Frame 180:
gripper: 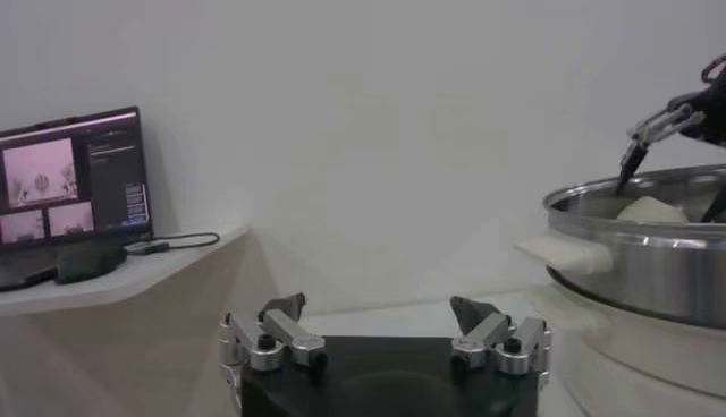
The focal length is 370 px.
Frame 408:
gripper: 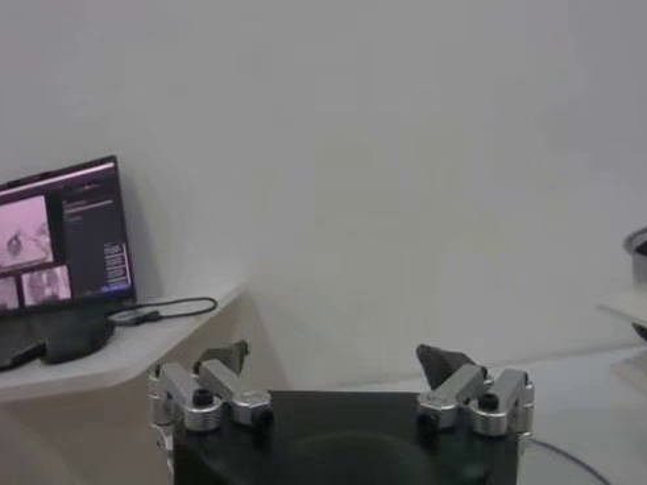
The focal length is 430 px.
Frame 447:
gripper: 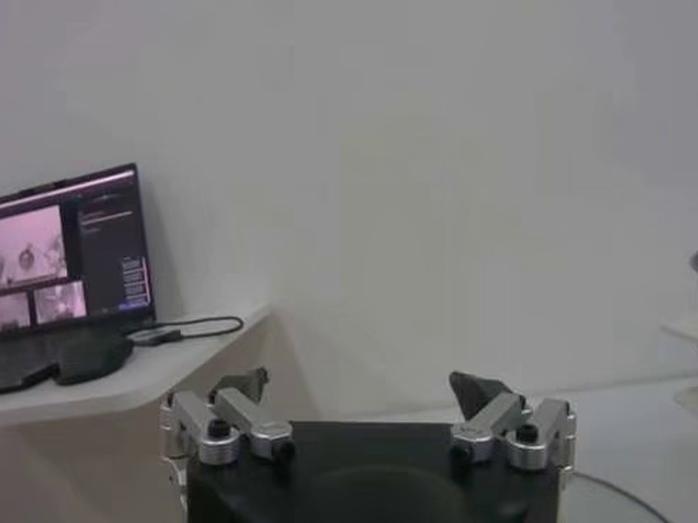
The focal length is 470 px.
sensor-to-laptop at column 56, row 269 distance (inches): 30.7
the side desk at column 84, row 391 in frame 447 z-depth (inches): 17.3
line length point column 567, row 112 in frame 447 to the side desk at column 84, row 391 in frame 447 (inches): 26.5
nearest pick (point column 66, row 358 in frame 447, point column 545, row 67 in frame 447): point column 66, row 358 in frame 447
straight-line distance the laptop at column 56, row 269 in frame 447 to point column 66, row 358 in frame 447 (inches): 14.7
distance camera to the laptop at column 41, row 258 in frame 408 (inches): 30.5
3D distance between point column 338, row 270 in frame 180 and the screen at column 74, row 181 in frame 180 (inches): 22.3
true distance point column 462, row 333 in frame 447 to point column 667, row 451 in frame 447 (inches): 11.0
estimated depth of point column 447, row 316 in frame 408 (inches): 27.4
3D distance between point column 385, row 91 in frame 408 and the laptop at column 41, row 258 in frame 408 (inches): 26.4
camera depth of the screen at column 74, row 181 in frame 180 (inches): 29.5
